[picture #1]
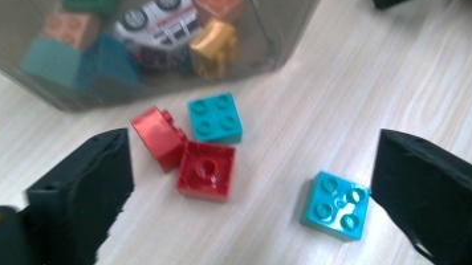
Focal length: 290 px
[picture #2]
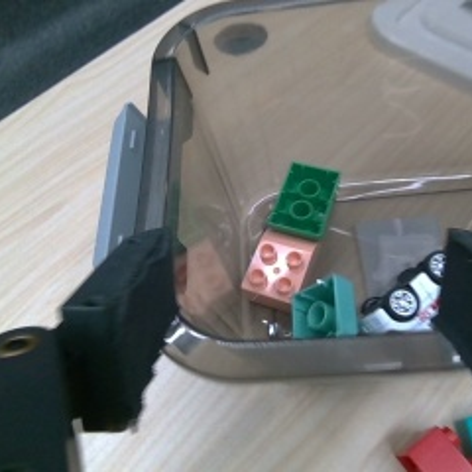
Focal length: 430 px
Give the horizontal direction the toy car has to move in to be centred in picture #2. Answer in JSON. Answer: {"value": "left"}
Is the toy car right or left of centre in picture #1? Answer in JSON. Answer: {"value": "left"}
